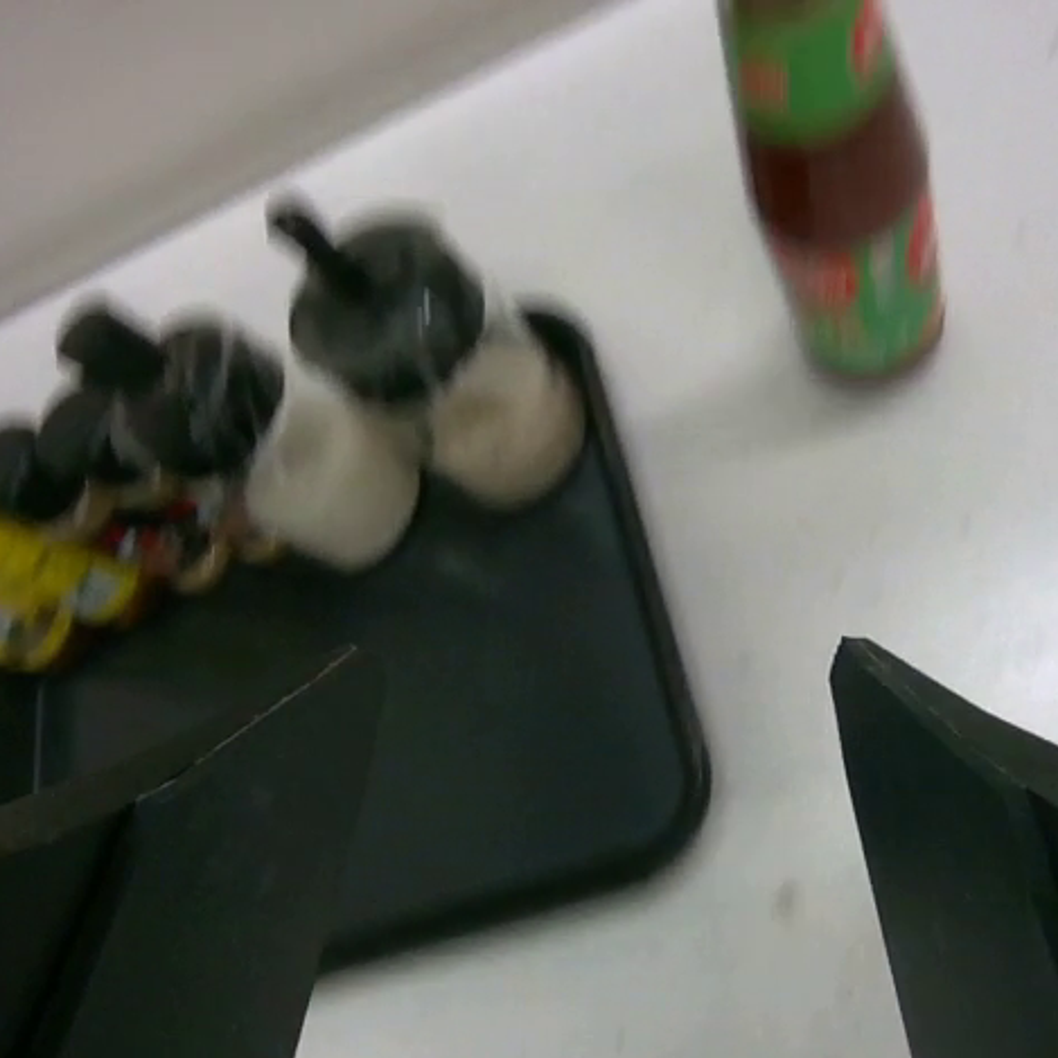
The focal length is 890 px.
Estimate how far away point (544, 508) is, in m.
0.36
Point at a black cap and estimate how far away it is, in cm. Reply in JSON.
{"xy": [116, 359], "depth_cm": 27.7}
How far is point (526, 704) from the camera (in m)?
0.34
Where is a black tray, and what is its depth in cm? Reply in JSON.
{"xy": [542, 772], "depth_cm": 32.8}
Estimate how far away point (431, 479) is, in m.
0.39
